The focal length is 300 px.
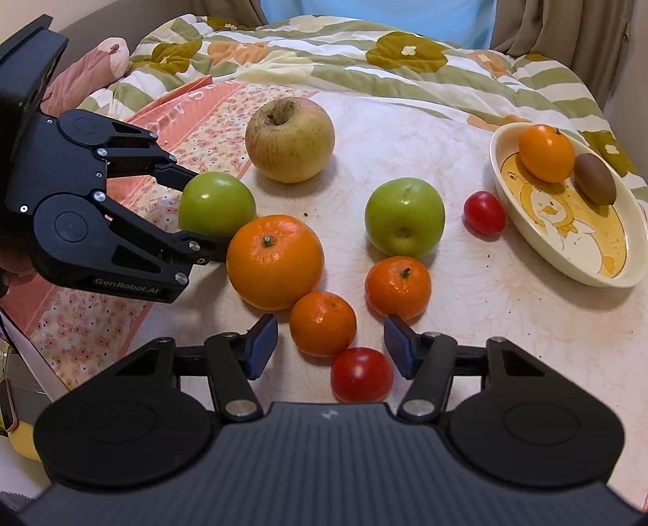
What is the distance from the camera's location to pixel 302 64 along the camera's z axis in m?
0.777

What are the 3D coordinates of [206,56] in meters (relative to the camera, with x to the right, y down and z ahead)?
(-0.414, -0.665, 0.816)

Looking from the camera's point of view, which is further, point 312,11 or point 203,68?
point 312,11

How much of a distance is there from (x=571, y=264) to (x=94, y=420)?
247 mm

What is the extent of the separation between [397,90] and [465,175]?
547mm

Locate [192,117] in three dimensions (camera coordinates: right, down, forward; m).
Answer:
(-0.171, -0.168, 0.327)

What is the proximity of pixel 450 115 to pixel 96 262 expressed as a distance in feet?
2.317

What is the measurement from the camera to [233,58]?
32.32 inches

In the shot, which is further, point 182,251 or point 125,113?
point 125,113

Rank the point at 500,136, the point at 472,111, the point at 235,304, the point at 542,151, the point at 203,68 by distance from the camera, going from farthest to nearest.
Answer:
the point at 203,68, the point at 472,111, the point at 500,136, the point at 542,151, the point at 235,304

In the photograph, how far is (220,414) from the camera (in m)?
0.057

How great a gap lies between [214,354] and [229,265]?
0.302ft

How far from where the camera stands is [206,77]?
1.235 feet

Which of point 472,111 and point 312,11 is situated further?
point 312,11

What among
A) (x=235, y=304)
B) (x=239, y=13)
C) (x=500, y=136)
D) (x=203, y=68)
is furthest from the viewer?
(x=239, y=13)

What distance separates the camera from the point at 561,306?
176 millimetres

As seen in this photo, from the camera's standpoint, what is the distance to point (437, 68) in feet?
2.268

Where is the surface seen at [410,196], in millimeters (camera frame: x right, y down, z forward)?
(51, -33, 178)

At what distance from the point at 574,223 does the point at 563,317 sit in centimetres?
10.0

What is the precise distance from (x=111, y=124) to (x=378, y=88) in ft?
2.247

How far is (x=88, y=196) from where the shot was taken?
0.120 meters

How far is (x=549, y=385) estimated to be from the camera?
5.4 cm

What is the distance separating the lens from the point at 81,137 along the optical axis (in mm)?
129
